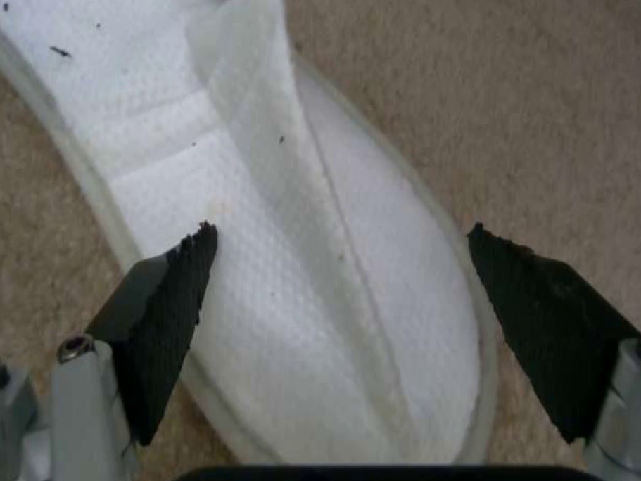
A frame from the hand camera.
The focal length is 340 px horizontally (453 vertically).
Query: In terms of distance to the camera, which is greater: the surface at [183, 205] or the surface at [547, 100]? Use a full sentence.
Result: Between the surface at [183, 205] and the surface at [547, 100], the one lying at greater depth is the surface at [547, 100].
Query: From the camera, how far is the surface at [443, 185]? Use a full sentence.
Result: The z-distance from the camera to the surface at [443, 185] is 17.6 cm.
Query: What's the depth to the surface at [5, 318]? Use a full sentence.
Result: The camera sees the surface at [5, 318] at a depth of 11.9 cm.
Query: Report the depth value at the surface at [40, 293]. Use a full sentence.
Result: Seen from the camera, the surface at [40, 293] lies at a depth of 12.4 cm.
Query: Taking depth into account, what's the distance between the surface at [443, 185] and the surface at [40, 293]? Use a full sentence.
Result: The real-world distance between the surface at [443, 185] and the surface at [40, 293] is approximately 17.8 cm.
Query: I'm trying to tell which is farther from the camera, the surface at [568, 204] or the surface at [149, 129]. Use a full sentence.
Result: Between the surface at [568, 204] and the surface at [149, 129], the greater distance from the camera belongs to the surface at [568, 204].
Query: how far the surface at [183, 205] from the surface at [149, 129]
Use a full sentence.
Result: The distance of the surface at [183, 205] from the surface at [149, 129] is about 3.1 cm.
